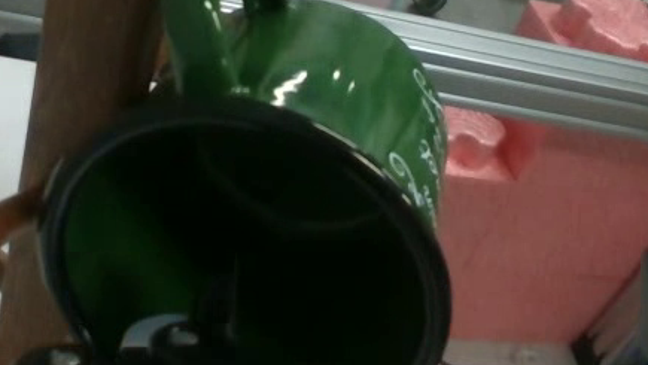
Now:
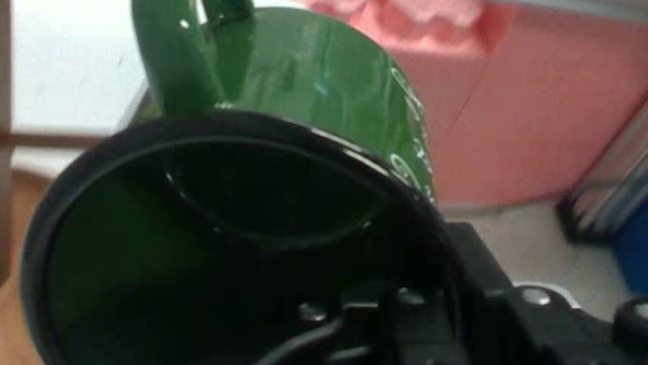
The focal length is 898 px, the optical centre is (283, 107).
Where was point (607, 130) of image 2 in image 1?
[630, 260]
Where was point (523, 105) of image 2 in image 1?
[545, 233]
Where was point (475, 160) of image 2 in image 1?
[491, 291]
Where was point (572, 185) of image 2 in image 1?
[591, 321]
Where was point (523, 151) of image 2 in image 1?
[542, 282]
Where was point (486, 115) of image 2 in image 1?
[506, 244]
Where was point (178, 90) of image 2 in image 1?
moved
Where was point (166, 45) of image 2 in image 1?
moved
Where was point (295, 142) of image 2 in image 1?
moved
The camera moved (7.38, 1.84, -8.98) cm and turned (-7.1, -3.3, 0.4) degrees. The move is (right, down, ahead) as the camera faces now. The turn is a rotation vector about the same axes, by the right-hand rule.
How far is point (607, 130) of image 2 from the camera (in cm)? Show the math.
Same point in image 1: (630, 260)
Lens distortion: small
Corrected for the turn = (630, 260) rotated by (7.1, 3.3, -0.4) degrees = (687, 147)
Shift in x = 687 - 607 = 80 px
Pixels from centre = 687 - 283 = 404 px
Depth = (focal length * move right - pixels from centre * move ahead) / shift = (898 * 7.38 - 404 * (-8.98)) / 80 = (6627.24 - (-3627.92)) / 80 = 10255.16 / 80 = 128.2 cm
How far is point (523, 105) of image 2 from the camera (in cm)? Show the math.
Same point in image 1: (545, 233)
Lens distortion: small
Corrected for the turn = (545, 233) rotated by (7.1, 3.3, -0.4) degrees = (600, 120)
Shift in x = 600 - 523 = 77 px
Pixels from centre = 600 - 283 = 317 px
Depth = (focal length * move right - pixels from centre * move ahead) / shift = (898 * 7.38 - 317 * (-8.98)) / 77 = (6627.24 - (-2846.66)) / 77 = 9473.9 / 77 = 123.0 cm
